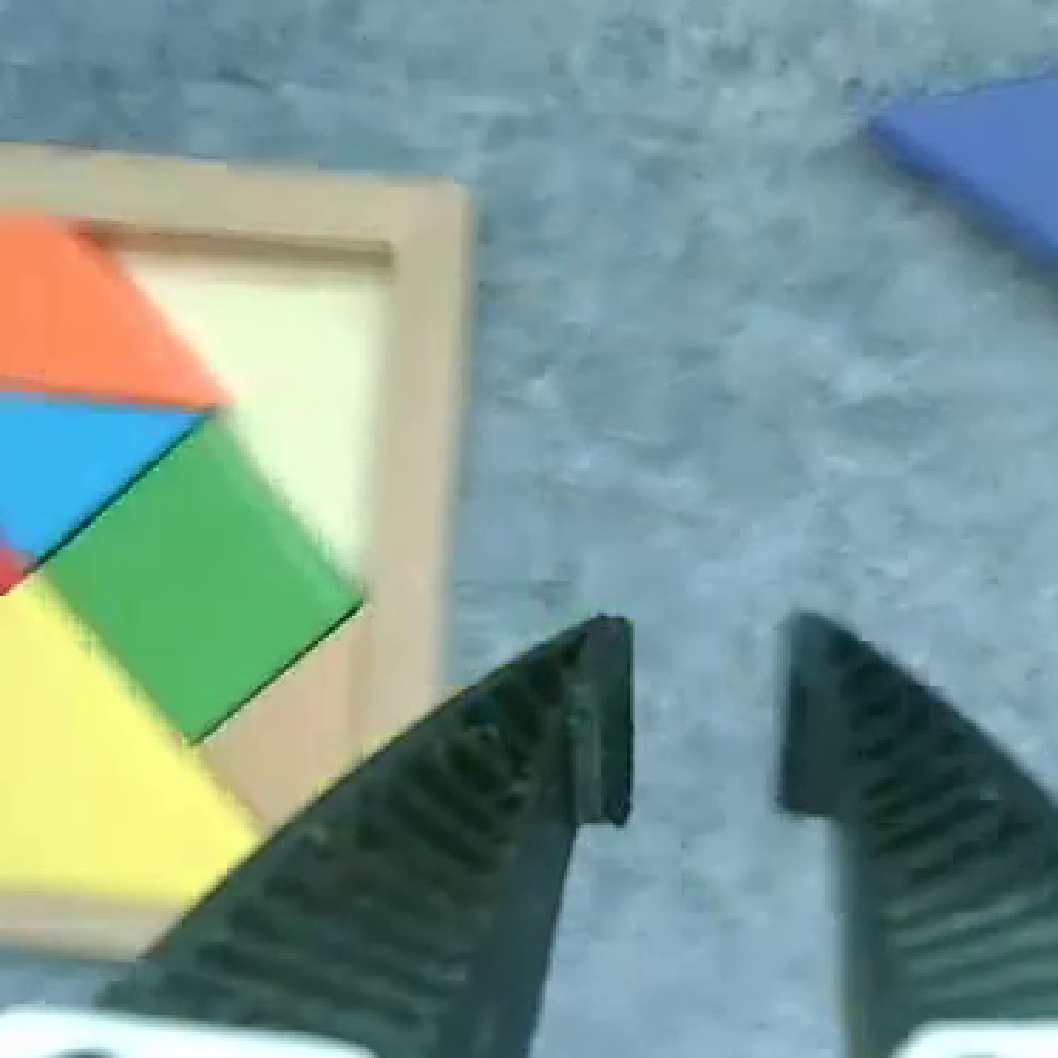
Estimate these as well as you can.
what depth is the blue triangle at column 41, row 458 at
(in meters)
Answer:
About 0.192 meters
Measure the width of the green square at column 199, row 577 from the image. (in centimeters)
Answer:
About 3.5 centimeters
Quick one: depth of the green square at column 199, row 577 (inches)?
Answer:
About 7.7 inches
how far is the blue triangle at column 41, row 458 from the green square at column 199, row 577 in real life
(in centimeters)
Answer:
About 2.9 centimeters
